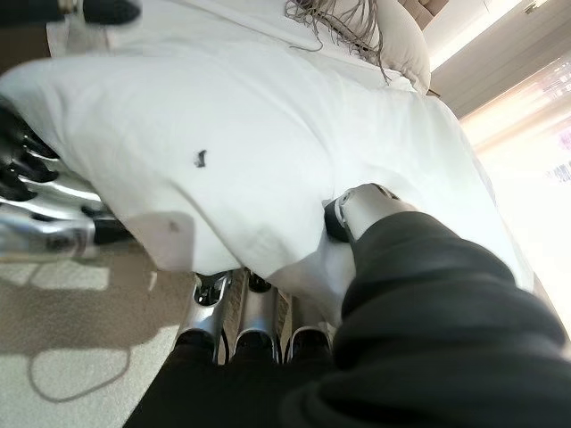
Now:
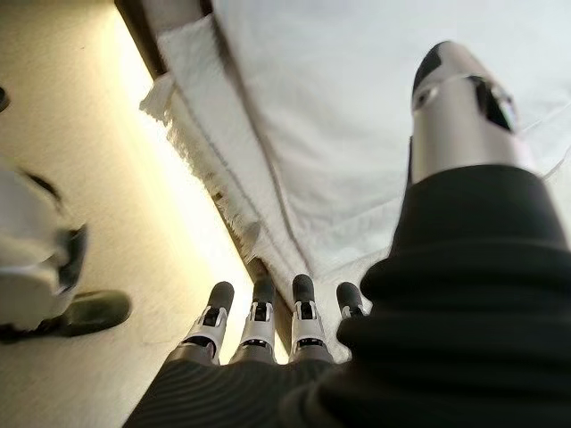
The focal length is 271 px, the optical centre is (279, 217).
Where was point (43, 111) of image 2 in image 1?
out of view
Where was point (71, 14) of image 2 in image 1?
out of view
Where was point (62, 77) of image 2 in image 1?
out of view
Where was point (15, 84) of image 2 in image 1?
out of view
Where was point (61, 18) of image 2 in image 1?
out of view
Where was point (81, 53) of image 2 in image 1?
out of view
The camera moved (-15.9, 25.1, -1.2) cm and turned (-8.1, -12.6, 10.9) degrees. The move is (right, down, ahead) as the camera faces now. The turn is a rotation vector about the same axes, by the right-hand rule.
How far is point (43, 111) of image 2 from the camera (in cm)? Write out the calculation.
Match in image 1: out of view, so can't triangulate
Depth: about 54.8 cm
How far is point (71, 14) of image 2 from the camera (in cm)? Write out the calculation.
Match in image 1: out of view, so can't triangulate
Depth: about 61.4 cm
